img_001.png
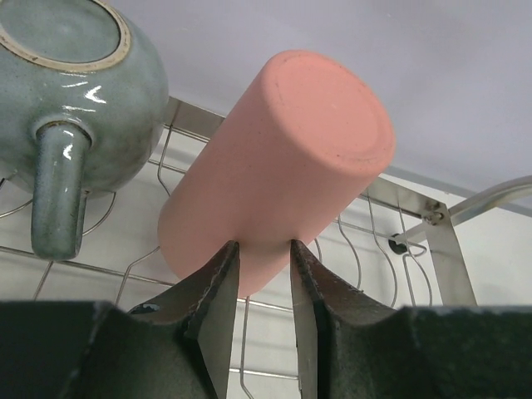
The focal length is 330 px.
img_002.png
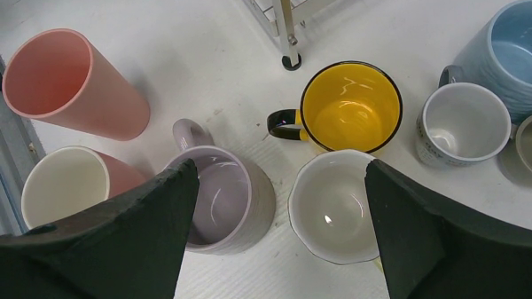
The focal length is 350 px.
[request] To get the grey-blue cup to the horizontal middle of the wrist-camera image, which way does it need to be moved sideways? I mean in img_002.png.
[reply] Left.
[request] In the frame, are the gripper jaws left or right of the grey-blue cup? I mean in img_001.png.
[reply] Right.
